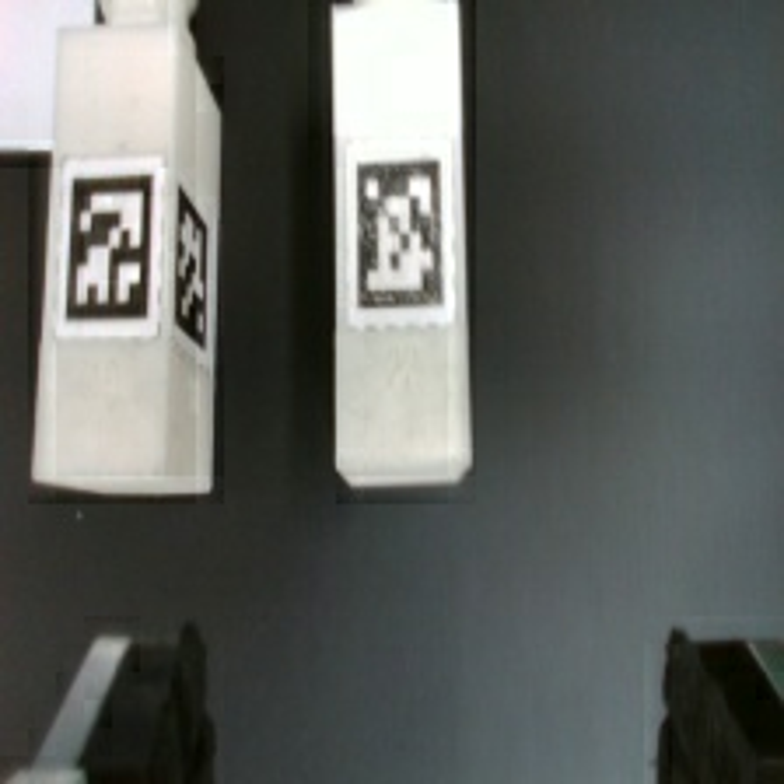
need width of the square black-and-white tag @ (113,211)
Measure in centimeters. 2.3 centimeters
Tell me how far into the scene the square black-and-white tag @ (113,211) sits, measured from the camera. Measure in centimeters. 13.0 centimeters
